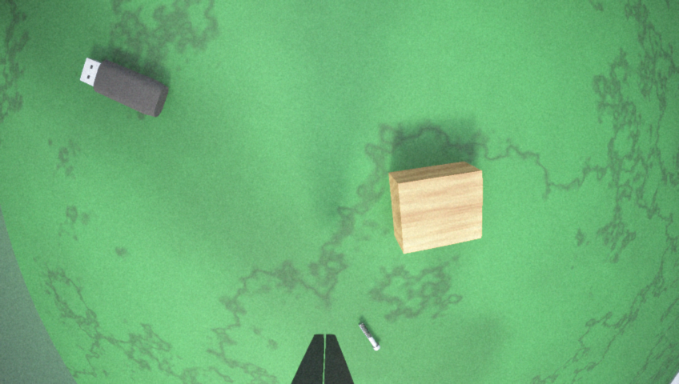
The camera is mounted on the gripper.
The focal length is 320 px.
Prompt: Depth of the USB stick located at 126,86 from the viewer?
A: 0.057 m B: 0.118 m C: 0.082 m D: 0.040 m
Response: B

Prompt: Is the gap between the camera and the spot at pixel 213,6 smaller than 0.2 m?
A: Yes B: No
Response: A

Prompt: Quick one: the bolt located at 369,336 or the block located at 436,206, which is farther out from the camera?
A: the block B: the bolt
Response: B

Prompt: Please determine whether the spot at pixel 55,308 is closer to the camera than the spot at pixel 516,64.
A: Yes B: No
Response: B

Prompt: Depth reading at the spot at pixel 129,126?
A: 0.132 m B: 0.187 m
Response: A

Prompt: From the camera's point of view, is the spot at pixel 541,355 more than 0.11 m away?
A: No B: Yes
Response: B

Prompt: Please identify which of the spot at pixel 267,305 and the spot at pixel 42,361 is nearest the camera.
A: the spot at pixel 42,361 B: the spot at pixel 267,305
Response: B

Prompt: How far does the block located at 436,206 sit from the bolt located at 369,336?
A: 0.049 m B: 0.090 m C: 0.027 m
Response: B

